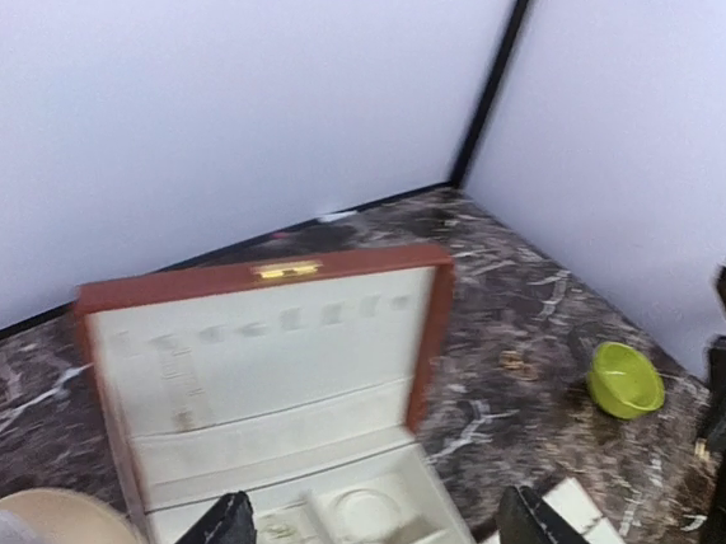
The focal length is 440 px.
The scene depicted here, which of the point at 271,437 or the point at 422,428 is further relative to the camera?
the point at 422,428

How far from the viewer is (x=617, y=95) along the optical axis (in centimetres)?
63.5

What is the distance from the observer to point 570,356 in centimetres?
56.5

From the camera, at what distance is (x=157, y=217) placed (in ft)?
1.604

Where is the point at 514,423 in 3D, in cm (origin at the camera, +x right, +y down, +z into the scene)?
(17.3, 17.3, 45.9)

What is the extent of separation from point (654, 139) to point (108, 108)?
2.601ft

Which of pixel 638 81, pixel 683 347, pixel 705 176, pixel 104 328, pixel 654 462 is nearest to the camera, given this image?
pixel 104 328

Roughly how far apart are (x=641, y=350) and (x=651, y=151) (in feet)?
1.112

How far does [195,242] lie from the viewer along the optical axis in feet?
1.824

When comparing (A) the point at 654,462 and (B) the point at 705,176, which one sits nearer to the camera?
(A) the point at 654,462

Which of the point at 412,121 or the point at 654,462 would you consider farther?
the point at 412,121

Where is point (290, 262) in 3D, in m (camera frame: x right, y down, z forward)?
(-0.040, -0.005, 0.236)

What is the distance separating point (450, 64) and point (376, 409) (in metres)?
0.601

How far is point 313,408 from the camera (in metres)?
0.306

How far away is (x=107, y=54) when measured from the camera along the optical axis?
32.9 cm

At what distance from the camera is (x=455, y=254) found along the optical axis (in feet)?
2.259

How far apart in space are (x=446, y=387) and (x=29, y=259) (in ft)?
1.632

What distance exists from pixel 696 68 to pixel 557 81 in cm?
26.6

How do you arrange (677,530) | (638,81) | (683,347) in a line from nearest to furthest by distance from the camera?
(677,530) → (638,81) → (683,347)

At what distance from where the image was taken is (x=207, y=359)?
0.816 feet

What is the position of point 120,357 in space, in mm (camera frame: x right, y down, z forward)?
(-139, 48, 220)

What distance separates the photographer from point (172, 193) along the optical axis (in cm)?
48.6

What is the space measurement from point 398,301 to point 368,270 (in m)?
0.048
